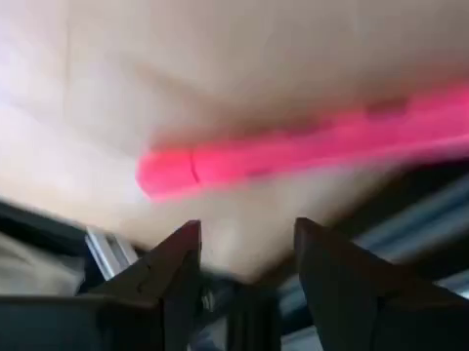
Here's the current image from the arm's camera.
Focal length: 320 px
fingers to the pink marker @ (438, 126) how far
Give it in cm.
Answer:
Measured at the fingertips, my distance to the pink marker @ (438, 126) is 7.6 cm.
